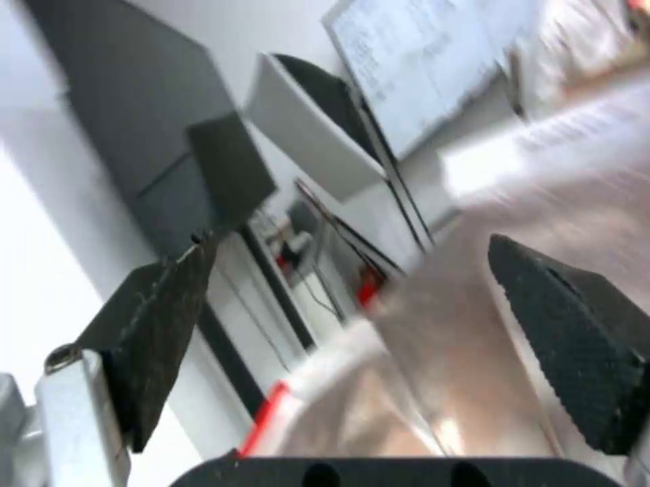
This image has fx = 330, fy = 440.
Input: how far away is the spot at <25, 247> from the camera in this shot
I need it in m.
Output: 0.68 metres.
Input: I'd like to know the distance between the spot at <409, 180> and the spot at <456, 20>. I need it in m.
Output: 0.95 metres.
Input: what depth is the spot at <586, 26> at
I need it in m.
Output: 1.45 metres.
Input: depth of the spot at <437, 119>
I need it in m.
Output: 2.53 metres.
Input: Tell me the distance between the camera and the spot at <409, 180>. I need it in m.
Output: 2.80 metres.
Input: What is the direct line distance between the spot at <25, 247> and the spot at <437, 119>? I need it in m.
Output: 2.47 metres.
